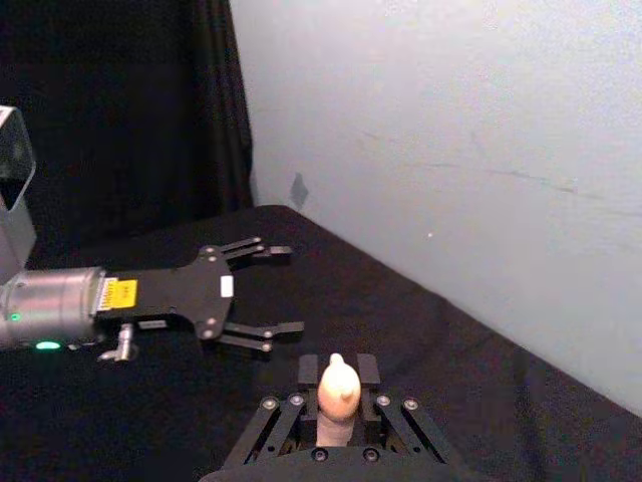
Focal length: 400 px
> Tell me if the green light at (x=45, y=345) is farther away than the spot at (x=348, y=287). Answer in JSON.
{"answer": false}
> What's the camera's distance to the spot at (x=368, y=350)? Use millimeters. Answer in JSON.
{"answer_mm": 424}
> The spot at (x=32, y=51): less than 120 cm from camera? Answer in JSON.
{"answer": true}
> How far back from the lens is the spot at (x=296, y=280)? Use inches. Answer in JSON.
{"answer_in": 22.2}
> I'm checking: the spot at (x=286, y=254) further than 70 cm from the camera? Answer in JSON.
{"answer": false}
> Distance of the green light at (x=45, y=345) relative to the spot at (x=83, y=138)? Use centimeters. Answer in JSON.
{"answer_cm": 60.4}
